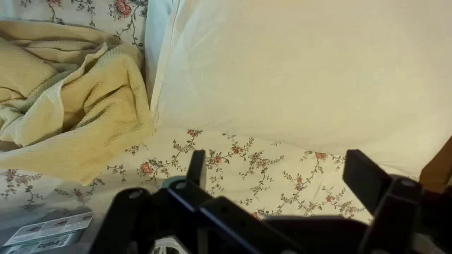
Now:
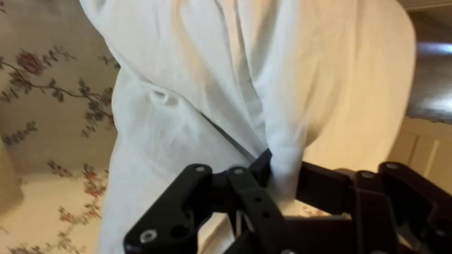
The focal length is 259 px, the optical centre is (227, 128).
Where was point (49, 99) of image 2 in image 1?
hidden
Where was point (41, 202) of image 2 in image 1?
[165, 135]
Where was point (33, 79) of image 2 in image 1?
hidden
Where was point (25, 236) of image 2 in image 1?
[157, 154]
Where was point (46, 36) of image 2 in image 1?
hidden
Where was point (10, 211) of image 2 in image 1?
[150, 138]
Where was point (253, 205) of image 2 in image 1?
on the gripper
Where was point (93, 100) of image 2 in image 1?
hidden
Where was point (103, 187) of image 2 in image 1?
[199, 132]
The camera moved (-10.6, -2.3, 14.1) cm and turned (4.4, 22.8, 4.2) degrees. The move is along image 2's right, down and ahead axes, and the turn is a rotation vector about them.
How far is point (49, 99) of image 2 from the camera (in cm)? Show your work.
In image 1: hidden, so can't triangulate
Depth ≈ 33.1 cm
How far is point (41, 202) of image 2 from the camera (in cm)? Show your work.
In image 1: (165, 135)
Lens distortion: small
Without the rotation = (165, 135) rotated by (-4.4, -22.8, -4.2) degrees = (38, 169)
Shift in y = 169 - 202 = -33 px
Pixels from centre = 169 - 128 = 41 px
Depth = (focal length × move down - pixels from centre × move ahead) / shift = (259 × (-2.3) - 41 × 14.1) / (-33) = (-595.7 - 578.1) / (-33) = -1173.8 / (-33) = 35.6 cm
